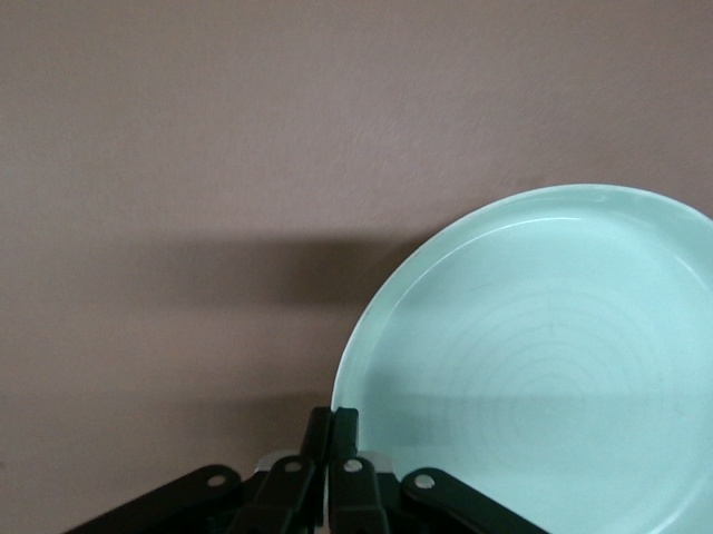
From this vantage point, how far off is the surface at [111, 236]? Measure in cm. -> 18.0 cm
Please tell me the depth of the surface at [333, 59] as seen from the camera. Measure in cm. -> 16.9 cm
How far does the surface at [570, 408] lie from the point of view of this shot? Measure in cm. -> 18.6 cm
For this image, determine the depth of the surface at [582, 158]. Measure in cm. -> 17.3 cm
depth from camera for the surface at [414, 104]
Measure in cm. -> 17.1 cm
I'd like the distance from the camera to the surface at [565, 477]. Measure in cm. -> 19.0 cm
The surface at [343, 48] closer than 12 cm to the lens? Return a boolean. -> False
